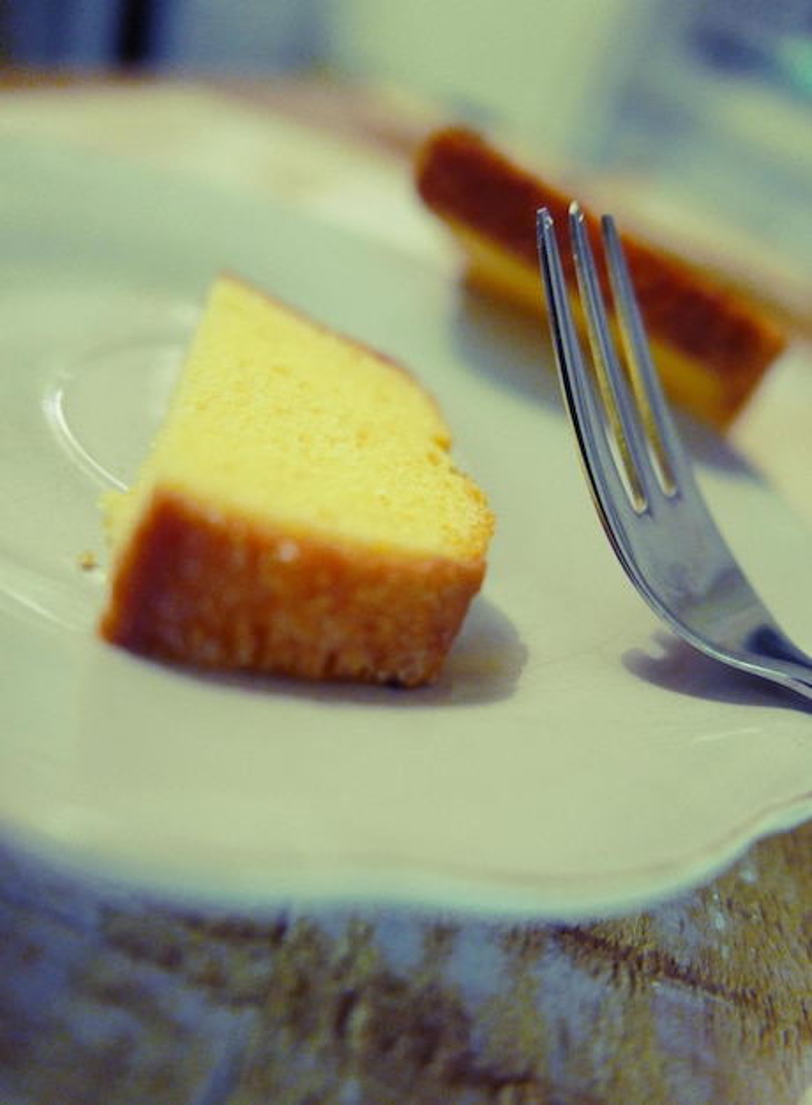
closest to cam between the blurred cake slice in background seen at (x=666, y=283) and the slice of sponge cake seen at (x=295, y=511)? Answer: slice of sponge cake
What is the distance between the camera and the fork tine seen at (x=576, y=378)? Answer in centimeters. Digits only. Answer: 19.9
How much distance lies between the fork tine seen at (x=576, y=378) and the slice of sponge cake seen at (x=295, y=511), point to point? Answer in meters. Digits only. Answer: 0.042
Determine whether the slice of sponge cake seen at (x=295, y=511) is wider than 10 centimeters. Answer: no
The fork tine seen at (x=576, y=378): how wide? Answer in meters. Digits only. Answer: 0.003
